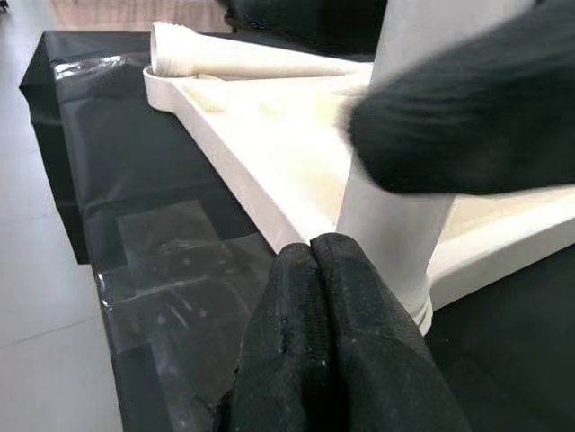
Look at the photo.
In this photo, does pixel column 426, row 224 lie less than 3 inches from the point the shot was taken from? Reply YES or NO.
NO
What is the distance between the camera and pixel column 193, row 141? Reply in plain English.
Looks like 12.0 inches.
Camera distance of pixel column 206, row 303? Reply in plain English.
It's 6.8 inches away.
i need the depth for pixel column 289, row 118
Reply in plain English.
That's 12.8 inches.
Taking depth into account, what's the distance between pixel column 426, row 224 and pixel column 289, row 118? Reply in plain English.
Just about 9.0 inches.
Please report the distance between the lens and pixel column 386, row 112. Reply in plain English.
Looks like 2.7 inches.
